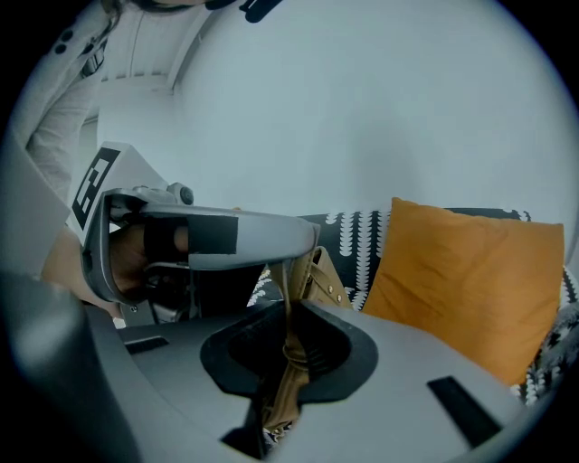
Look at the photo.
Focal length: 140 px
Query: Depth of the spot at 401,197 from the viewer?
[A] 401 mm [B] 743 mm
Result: A
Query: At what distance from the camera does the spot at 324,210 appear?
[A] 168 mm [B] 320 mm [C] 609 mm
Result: C
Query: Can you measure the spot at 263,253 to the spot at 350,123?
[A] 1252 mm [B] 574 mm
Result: B
